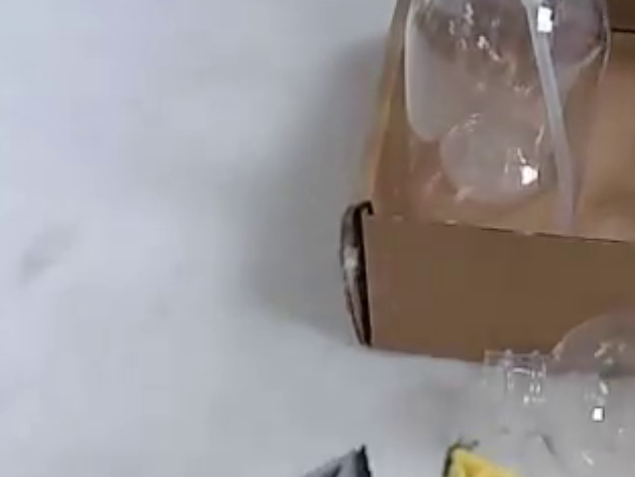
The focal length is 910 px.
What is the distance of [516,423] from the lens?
0.247m

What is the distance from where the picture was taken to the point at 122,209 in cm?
32.4

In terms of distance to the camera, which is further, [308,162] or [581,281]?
[308,162]

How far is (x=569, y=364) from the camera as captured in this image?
0.249 meters

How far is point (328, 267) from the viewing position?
29.7 centimetres

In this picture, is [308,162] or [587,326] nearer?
[587,326]

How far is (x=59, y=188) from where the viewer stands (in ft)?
1.095

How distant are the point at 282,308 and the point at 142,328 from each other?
42mm

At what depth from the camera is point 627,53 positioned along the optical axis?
1.142 feet

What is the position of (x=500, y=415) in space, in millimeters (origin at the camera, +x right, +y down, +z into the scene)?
(51, 49, 249)

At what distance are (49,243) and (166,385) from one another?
2.92 inches

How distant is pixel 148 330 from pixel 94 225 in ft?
0.170

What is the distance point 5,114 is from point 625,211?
231mm

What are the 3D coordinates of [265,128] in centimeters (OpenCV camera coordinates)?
(-1.8, -4.0, 34.4)

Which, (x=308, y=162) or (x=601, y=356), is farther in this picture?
(x=308, y=162)

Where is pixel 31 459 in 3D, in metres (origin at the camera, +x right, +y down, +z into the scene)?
(-0.078, 0.061, 0.260)

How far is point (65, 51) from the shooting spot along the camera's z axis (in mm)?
387

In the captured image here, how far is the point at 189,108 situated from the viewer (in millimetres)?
356

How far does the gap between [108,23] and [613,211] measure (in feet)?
0.732

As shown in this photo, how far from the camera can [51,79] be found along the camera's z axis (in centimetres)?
37.6

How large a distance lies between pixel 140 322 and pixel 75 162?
80 mm
